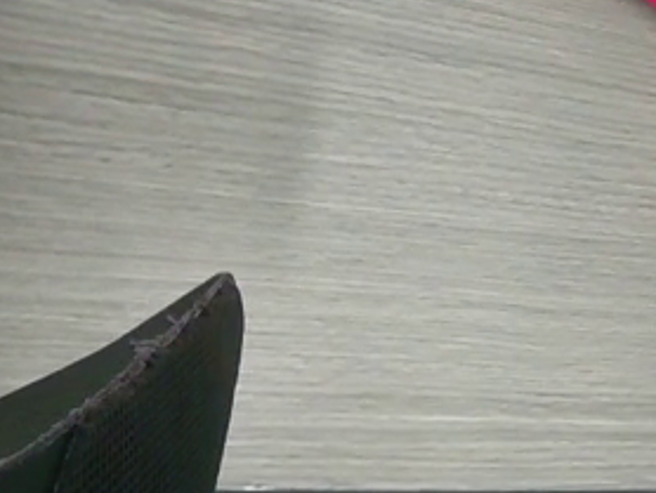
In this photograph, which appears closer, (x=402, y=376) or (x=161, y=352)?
(x=161, y=352)

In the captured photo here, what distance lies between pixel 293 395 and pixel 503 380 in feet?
0.266

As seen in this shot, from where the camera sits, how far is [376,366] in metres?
0.341

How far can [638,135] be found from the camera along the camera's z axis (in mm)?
347

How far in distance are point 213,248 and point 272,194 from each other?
0.026 m

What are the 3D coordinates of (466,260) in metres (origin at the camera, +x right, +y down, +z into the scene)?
(0.051, 0.005, 0.341)

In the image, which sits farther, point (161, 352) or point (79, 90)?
point (79, 90)

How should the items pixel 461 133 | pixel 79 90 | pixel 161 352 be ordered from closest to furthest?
pixel 161 352 → pixel 79 90 → pixel 461 133

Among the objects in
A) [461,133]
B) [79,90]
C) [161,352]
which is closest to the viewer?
[161,352]

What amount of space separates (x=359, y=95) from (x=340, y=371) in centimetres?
9.9

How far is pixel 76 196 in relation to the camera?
306 millimetres

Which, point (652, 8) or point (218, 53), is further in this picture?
point (652, 8)

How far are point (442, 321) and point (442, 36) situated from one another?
0.104 metres

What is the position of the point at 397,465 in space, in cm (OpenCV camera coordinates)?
(2.7, 8.2, 35.2)

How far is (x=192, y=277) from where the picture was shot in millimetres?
320

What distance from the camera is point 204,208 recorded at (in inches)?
12.42

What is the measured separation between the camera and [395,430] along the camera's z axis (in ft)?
1.144

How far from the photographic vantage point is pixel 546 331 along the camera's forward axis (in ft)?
1.164

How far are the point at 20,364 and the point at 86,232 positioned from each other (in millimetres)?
46

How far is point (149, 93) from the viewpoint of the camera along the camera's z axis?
0.996 feet

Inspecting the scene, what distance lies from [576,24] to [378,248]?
11.1 cm

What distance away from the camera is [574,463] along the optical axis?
371 millimetres

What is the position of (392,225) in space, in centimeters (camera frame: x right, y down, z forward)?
(2.4, -0.8, 33.1)
